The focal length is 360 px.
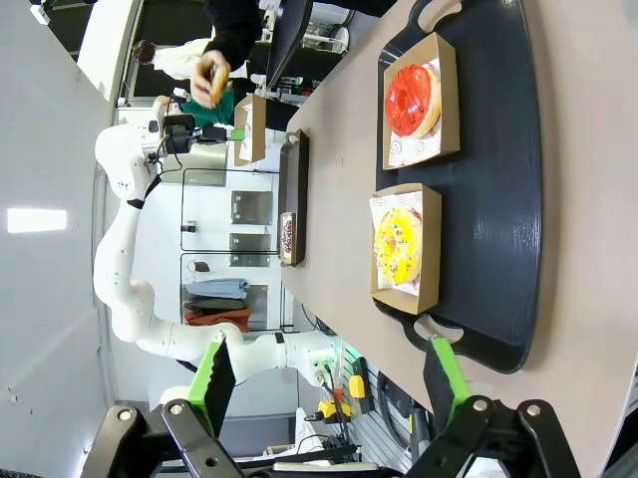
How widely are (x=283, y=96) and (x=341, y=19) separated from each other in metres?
0.904

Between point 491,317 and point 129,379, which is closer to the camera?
point 491,317

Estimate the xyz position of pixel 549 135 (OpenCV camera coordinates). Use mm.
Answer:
(185, -91, 246)

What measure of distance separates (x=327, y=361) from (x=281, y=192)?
57.7cm

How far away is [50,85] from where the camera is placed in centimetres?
209.4

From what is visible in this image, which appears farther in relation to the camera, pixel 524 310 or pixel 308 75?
pixel 308 75

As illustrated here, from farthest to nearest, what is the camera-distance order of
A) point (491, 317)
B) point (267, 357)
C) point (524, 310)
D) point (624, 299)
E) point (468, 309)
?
point (267, 357) > point (468, 309) > point (491, 317) > point (524, 310) > point (624, 299)

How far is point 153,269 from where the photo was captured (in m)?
3.984

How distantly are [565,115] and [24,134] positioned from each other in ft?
9.585

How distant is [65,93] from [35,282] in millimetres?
1661

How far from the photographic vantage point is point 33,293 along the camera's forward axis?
209.6 centimetres

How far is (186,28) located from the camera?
3.671m

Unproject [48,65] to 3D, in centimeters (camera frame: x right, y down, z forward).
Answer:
(-216.3, -143.2, 198.0)

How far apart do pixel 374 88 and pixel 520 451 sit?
1.912 ft

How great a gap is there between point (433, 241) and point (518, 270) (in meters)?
0.117

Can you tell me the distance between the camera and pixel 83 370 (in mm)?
2937

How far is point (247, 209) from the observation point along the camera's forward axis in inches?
171.82

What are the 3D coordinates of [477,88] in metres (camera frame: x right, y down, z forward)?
(0.158, -0.164, 0.326)

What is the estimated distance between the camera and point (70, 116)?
8.599 ft

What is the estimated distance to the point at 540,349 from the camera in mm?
255

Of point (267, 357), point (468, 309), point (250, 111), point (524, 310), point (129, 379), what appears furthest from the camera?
point (129, 379)

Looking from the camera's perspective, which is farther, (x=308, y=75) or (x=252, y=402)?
(x=252, y=402)

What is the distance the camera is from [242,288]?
425.7cm
